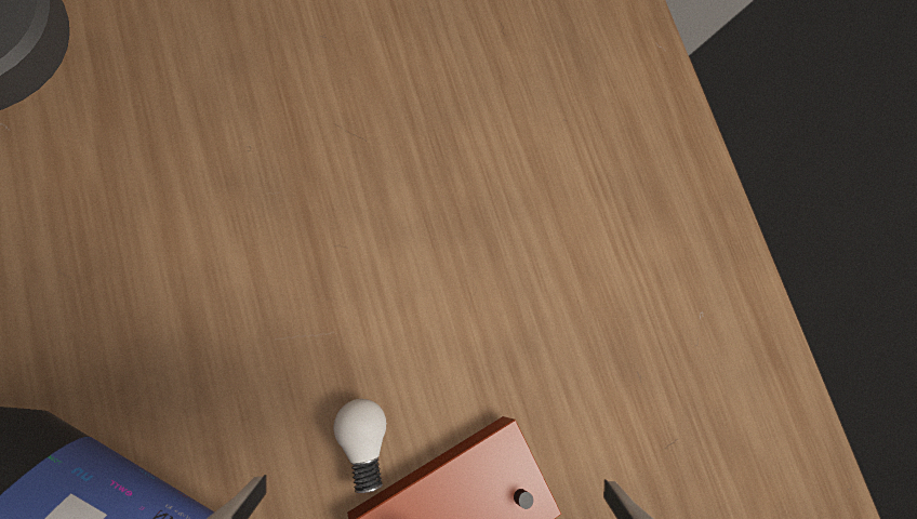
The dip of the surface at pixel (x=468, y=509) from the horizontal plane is 0 degrees.
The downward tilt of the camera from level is 69 degrees.
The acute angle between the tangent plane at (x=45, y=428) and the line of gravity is 14 degrees.
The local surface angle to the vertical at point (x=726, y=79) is 0 degrees.
